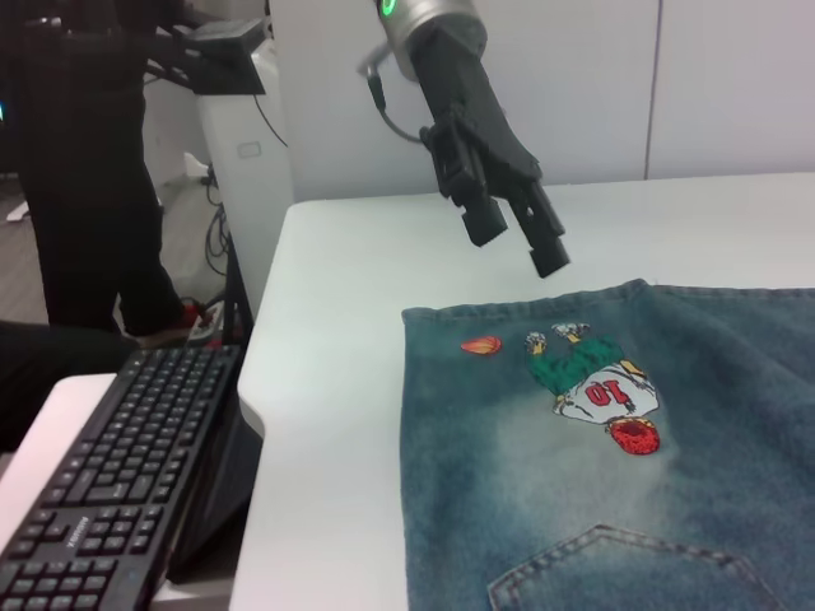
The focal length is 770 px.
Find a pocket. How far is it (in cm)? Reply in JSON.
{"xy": [609, 567], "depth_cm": 36.7}
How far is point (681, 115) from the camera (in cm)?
82.6
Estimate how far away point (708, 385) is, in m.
0.49
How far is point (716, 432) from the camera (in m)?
0.46
